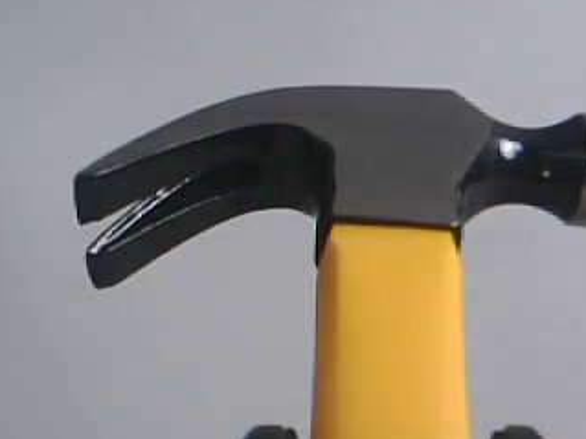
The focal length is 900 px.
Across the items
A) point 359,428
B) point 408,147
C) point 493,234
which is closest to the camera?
point 359,428

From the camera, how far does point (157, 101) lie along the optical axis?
0.482 metres

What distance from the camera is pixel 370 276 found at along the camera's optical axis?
11.8 cm

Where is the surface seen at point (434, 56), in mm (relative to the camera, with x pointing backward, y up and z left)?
(-415, 76, -65)

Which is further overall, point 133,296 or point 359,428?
point 133,296

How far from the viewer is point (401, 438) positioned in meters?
0.104

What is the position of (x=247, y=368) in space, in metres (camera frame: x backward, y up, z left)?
(-0.503, -0.082, 0.025)

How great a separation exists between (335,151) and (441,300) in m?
0.032

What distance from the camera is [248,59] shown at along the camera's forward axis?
456 mm

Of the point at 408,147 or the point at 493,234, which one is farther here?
the point at 493,234

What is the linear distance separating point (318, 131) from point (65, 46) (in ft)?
1.257

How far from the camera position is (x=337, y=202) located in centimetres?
12.7

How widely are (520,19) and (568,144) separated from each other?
26.3 centimetres

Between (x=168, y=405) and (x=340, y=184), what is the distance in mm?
421

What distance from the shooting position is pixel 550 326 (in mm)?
411

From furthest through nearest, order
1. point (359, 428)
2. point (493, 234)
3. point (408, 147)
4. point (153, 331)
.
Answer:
point (153, 331)
point (493, 234)
point (408, 147)
point (359, 428)

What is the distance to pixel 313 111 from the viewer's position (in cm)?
14.6

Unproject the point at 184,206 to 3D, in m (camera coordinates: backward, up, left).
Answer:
(-0.165, 0.002, 0.019)

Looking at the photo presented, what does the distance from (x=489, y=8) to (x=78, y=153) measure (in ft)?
0.783

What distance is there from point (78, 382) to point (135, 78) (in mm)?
187

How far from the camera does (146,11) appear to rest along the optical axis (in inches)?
18.62

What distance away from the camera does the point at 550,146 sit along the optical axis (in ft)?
0.482
